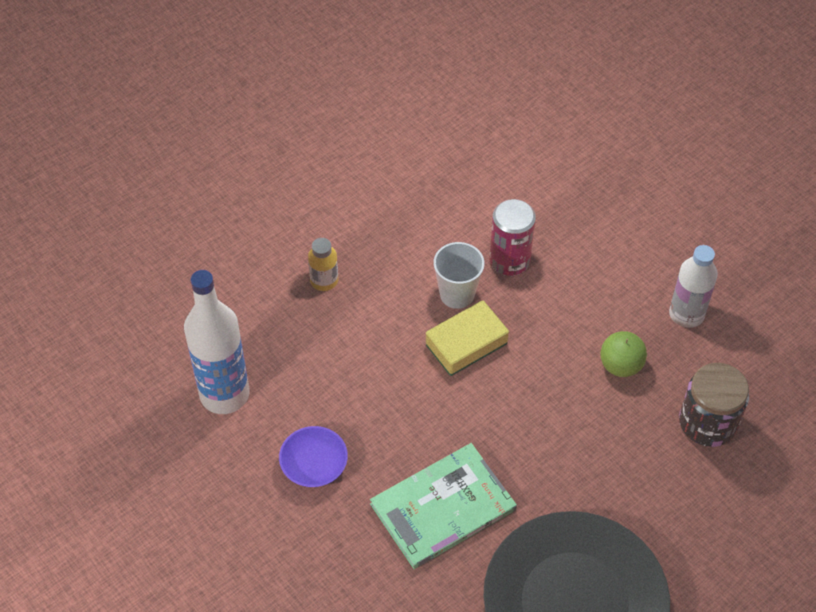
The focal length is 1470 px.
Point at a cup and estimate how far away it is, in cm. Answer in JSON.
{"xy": [458, 273], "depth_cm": 232.3}
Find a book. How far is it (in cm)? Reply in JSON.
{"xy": [442, 505], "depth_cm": 210.2}
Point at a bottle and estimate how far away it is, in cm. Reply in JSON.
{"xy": [215, 349], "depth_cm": 205.2}
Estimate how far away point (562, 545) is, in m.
2.08
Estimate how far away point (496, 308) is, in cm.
230.9
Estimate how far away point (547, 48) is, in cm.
262.1
